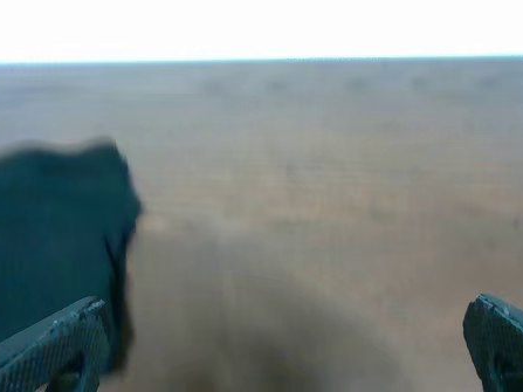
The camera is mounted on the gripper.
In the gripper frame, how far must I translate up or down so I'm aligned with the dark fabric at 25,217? down: 6.5 cm
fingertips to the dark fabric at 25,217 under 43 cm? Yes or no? yes
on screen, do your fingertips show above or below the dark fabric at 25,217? below
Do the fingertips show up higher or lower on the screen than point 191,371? higher
